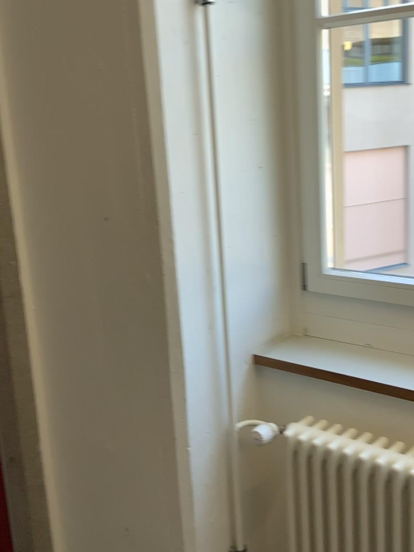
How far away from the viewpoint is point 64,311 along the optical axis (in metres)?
2.09

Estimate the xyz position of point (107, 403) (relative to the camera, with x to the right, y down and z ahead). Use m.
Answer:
(-0.29, 0.37, 2.06)

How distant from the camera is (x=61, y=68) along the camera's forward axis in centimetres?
188

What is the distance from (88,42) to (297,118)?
0.63 m

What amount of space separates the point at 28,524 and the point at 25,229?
37.3 inches

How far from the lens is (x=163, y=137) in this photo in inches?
66.8

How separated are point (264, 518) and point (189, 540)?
311 mm

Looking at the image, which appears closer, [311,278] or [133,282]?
[133,282]

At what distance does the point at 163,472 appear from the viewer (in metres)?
1.97

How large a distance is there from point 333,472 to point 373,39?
143 centimetres

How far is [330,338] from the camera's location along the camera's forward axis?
2145 mm

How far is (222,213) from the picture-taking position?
73.3 inches

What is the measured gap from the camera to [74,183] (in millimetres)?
1943

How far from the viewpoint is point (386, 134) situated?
2.43 metres

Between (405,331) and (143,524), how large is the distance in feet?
3.14

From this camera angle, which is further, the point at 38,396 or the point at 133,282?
the point at 38,396

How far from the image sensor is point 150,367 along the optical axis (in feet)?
6.26

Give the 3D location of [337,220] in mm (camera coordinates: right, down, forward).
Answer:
(421, -182, 2239)

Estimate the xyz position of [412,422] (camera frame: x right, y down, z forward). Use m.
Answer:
(0.53, 0.38, 1.80)

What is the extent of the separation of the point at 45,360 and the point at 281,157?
95 centimetres
